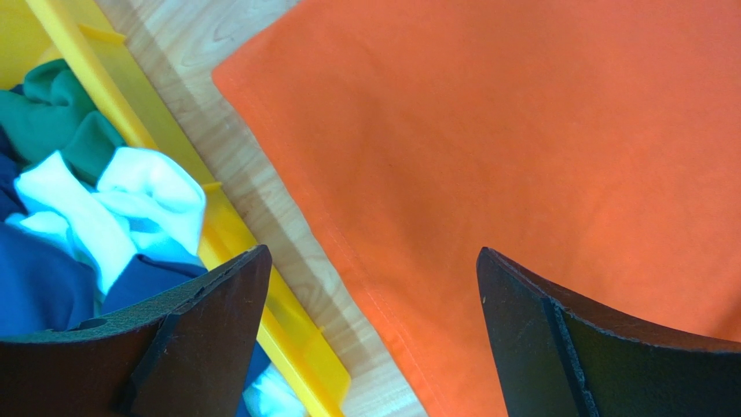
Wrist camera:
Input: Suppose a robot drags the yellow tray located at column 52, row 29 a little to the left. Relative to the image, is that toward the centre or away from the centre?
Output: Away from the centre
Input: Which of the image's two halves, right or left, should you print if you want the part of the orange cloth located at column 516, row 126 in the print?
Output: Right
